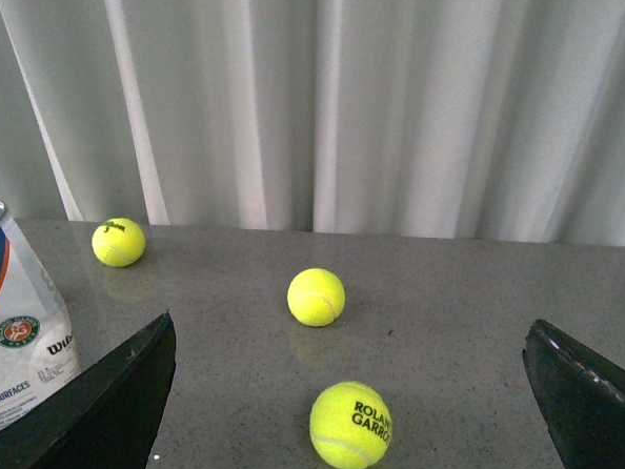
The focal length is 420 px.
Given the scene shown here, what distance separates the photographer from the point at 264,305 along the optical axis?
0.53 m

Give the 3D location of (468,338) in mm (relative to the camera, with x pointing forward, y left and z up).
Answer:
(488, -182, -121)

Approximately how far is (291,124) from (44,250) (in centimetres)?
42.5

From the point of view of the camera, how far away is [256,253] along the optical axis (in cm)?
63.8

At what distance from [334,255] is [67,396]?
57.7cm

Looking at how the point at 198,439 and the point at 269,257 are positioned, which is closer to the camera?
the point at 198,439

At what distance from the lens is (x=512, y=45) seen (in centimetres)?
55.4

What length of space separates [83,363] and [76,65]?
0.41 metres

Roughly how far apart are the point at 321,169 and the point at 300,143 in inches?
2.02

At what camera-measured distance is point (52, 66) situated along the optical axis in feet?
1.87

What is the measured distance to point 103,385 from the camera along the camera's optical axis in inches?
2.85

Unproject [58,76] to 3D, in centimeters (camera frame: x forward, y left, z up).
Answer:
(57.8, 35.6, 22.2)

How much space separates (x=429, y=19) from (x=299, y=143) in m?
0.24

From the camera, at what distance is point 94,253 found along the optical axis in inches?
24.76

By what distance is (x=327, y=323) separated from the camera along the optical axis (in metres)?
0.49

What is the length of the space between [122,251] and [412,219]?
0.44 m

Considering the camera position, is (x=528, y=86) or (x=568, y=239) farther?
(x=568, y=239)

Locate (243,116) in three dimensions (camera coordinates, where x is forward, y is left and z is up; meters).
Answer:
(0.593, 0.098, 0.168)

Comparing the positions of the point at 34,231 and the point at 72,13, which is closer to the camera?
the point at 72,13

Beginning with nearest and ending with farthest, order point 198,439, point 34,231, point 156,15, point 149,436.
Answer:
point 149,436
point 198,439
point 156,15
point 34,231

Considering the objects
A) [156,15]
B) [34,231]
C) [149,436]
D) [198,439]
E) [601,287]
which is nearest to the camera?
[149,436]

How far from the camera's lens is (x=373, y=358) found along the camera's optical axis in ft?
1.50

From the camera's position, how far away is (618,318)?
525mm
